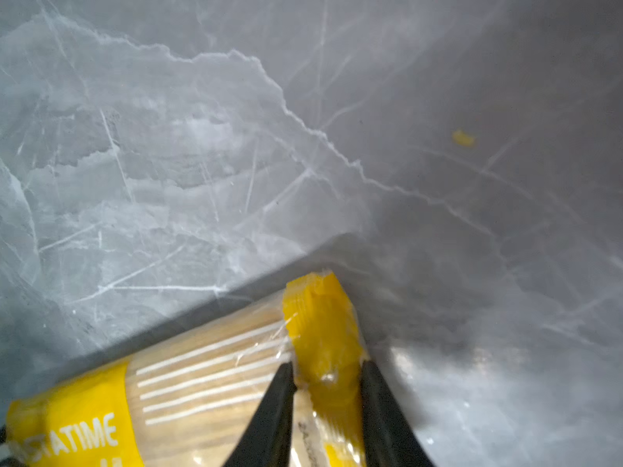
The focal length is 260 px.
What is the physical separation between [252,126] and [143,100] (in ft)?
0.22

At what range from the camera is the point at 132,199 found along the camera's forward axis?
6.00 inches

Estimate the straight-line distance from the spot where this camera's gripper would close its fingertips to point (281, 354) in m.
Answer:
0.02

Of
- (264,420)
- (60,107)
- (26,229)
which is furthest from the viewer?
(26,229)

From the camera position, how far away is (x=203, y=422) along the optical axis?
121 millimetres

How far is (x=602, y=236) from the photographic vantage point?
80 millimetres

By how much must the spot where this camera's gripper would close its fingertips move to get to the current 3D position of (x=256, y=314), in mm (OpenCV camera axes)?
(-27, -16, 15)

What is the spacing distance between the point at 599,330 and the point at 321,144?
0.382ft

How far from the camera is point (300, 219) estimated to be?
117mm

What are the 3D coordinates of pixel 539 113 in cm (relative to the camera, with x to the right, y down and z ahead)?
(7.5, -3.7, 8.1)

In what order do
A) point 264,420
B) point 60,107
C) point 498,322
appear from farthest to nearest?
point 60,107 > point 498,322 > point 264,420

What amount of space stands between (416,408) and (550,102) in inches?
4.67

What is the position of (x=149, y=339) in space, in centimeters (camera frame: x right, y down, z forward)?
(-9.7, 6.0, 16.5)

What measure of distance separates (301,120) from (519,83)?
0.08 meters

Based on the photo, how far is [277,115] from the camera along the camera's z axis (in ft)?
0.37

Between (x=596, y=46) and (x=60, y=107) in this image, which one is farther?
(x=60, y=107)

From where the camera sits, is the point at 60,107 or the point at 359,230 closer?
the point at 359,230

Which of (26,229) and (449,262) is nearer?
(449,262)

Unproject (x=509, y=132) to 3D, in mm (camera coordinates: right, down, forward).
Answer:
(67, -32, 84)

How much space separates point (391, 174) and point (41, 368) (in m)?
0.29

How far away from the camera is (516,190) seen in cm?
8.6

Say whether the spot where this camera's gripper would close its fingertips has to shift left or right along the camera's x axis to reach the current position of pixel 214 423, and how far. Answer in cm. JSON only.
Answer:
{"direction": "left", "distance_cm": 4.6}

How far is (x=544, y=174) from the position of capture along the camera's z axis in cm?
8.3

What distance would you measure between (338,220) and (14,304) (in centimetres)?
26.5

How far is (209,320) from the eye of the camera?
0.15m

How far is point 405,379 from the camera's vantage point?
0.11 m

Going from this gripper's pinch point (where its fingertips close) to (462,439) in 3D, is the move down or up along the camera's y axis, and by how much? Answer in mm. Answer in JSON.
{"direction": "down", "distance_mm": 32}
